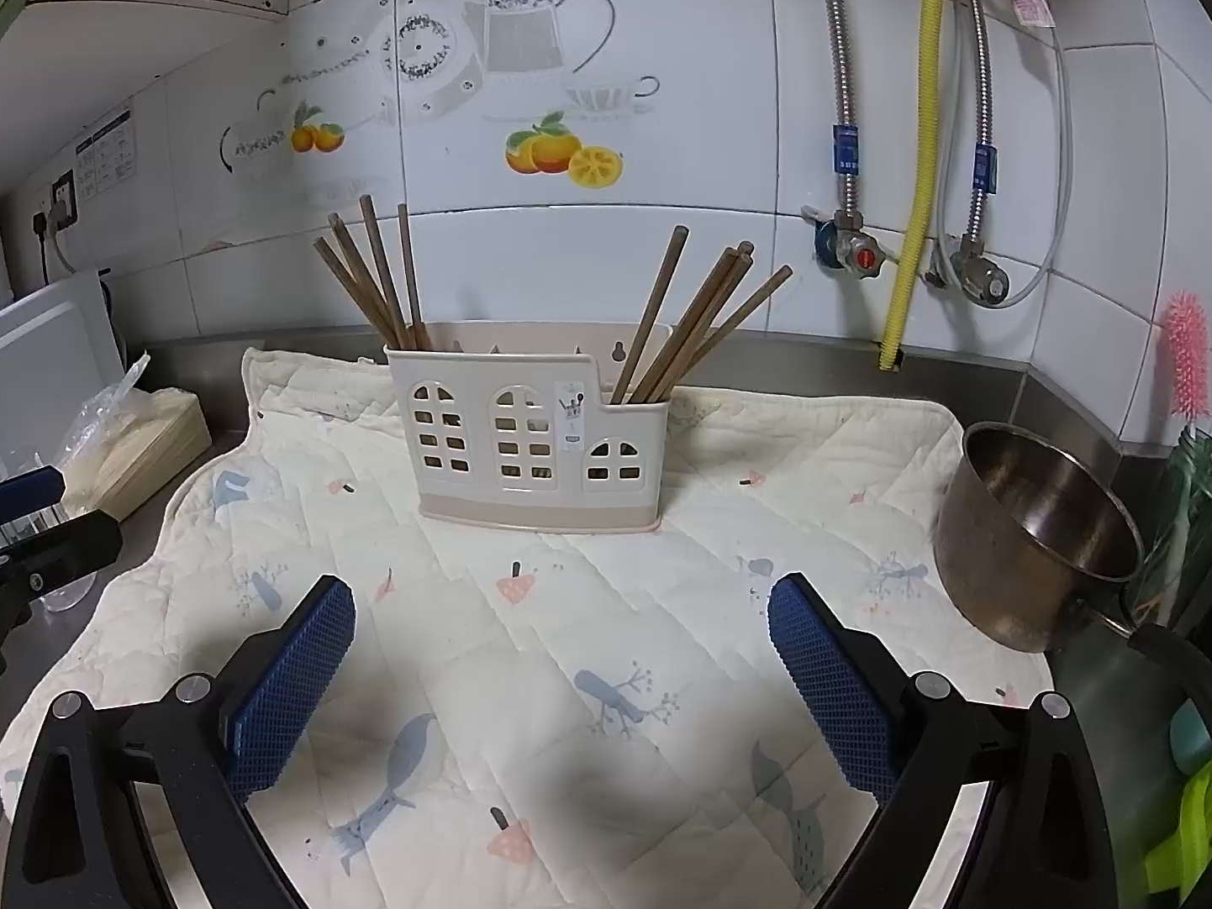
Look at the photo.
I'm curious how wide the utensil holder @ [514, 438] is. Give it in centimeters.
19 cm, roughly.

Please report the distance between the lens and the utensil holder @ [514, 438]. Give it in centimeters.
It's 35 cm away.

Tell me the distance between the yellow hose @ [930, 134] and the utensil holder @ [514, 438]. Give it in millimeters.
Just about 416 mm.

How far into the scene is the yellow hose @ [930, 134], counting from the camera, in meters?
It's 0.28 m away.

